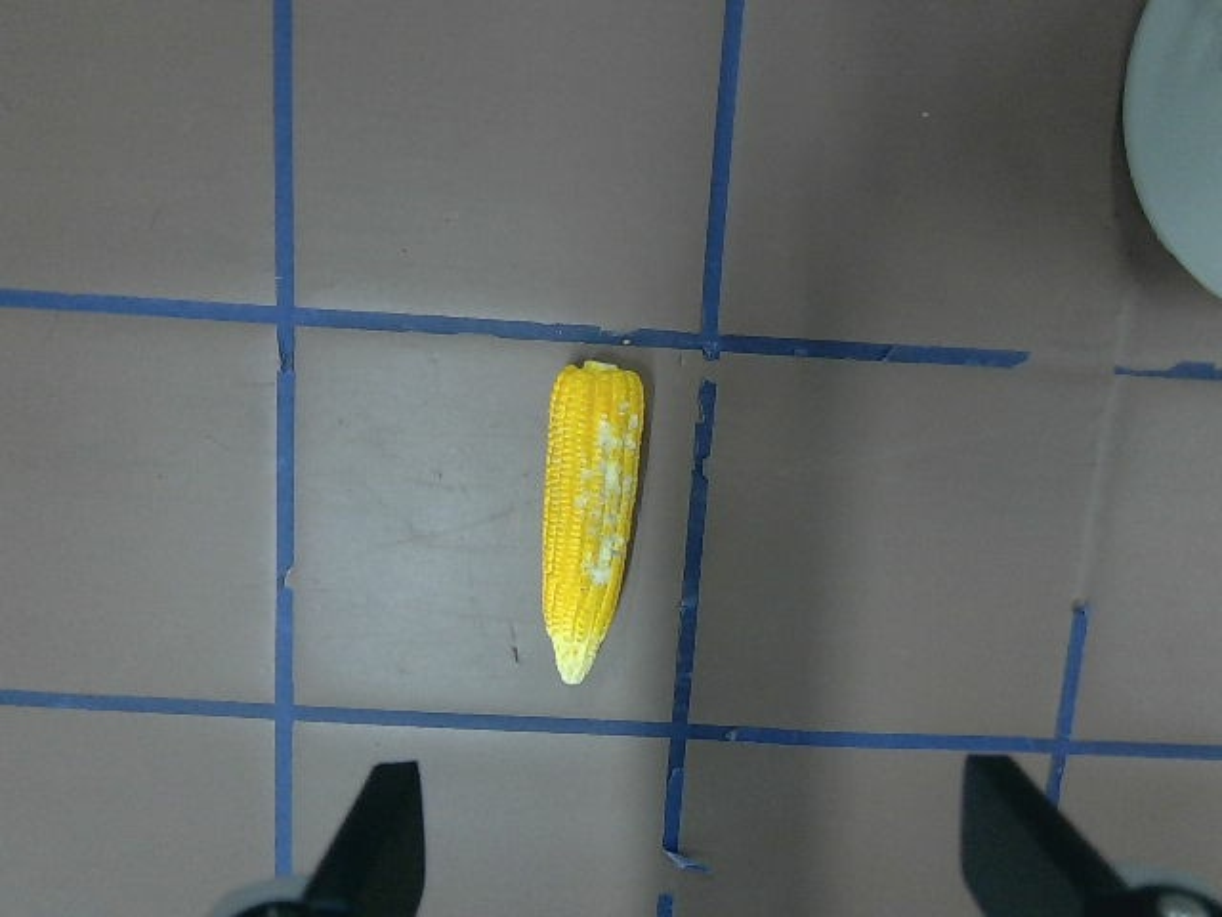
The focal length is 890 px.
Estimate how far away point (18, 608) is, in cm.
52.2
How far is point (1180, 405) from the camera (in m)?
0.519
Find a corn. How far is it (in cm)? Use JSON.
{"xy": [596, 425], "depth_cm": 46.5}
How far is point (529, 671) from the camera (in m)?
0.538
